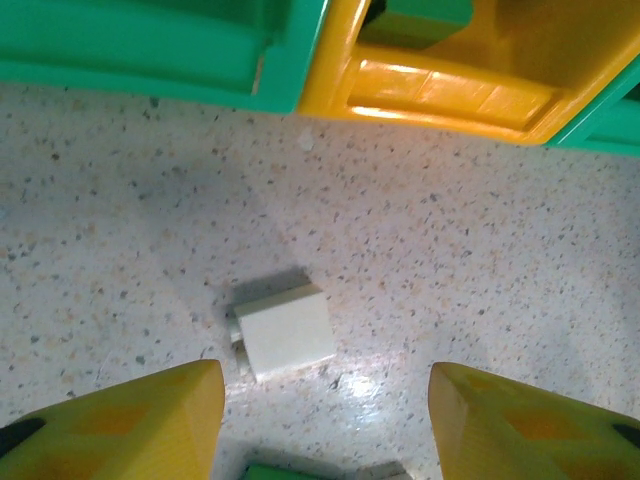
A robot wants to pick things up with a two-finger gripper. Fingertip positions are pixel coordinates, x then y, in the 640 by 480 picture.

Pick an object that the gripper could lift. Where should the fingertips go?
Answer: [[266, 272], [290, 382]]

